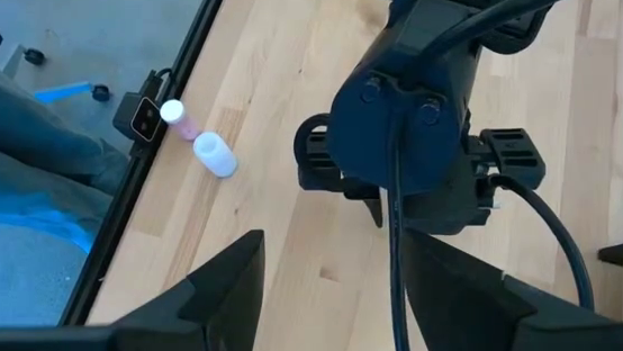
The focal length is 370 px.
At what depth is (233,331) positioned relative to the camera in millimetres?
71

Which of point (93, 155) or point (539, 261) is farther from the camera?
point (93, 155)

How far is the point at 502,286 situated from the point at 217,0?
22.41 inches

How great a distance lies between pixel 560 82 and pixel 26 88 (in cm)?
186.6

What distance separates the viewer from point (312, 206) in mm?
421

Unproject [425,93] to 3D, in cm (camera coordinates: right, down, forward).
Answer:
(4.7, -3.3, 15.3)

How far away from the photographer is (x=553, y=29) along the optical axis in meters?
0.477

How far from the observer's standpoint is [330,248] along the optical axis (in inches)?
15.89

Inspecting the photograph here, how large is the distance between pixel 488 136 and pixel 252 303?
25.6cm

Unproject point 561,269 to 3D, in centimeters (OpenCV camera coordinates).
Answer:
(25.9, 9.7, 38.0)

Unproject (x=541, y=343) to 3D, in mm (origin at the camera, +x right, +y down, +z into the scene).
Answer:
(36, 26, 57)

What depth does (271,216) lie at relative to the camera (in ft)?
1.378

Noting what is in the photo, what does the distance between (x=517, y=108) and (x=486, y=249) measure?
6.99 inches

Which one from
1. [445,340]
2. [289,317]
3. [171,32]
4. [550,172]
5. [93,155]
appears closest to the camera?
[445,340]

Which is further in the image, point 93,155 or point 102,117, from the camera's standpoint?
point 102,117

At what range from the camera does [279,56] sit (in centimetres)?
49.3

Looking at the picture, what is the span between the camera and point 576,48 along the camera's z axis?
466 mm

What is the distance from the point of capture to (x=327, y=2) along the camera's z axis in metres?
0.517

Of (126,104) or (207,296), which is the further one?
(126,104)

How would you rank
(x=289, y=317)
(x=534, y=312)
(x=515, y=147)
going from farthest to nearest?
(x=289, y=317) > (x=515, y=147) > (x=534, y=312)

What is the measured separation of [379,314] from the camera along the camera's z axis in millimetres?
377

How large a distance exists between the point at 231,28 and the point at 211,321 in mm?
521
